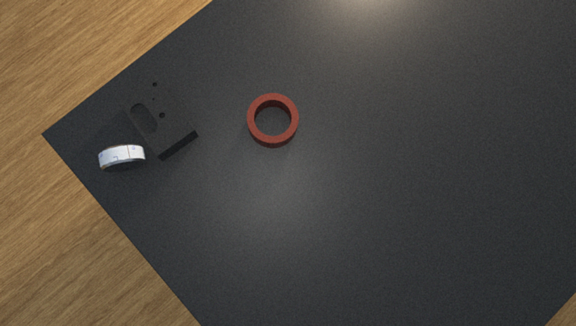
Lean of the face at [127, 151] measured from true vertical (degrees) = 60
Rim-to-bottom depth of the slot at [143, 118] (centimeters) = 0.8
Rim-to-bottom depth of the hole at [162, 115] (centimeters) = 1.1
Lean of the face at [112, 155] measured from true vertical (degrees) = 81
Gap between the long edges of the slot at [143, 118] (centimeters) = 3.4
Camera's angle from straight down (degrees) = 11
